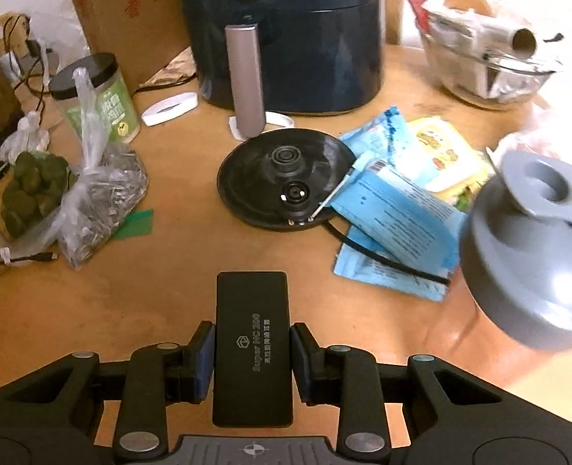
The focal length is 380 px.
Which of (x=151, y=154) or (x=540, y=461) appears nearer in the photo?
(x=540, y=461)

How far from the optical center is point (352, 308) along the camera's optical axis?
0.300m

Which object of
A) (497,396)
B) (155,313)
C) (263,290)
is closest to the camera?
(497,396)

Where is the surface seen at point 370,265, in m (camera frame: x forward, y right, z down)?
(0.323, 0.072, 0.027)

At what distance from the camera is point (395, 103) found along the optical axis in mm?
472

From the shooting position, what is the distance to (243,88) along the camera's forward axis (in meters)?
0.378

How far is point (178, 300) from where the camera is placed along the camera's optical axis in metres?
0.312

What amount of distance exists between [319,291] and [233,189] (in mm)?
134

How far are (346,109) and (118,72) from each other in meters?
0.271

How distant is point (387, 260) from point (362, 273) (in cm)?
2.3

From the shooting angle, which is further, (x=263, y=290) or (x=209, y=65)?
(x=209, y=65)

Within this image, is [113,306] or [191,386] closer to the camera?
[191,386]

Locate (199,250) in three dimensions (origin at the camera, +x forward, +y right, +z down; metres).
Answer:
(0.342, -0.077, 0.016)

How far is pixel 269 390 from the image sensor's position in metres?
0.113

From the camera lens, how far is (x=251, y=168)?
385 millimetres

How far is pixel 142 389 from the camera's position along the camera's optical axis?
0.231 feet

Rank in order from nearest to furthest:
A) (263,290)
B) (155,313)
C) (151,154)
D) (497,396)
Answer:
(497,396)
(263,290)
(155,313)
(151,154)

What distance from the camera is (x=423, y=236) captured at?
0.316m

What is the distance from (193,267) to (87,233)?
0.364 ft

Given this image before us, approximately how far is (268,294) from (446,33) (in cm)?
42.0

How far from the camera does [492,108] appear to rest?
1.491 ft

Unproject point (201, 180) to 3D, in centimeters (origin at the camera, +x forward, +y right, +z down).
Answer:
(39.5, -8.8, -5.4)

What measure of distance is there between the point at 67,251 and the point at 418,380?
340mm
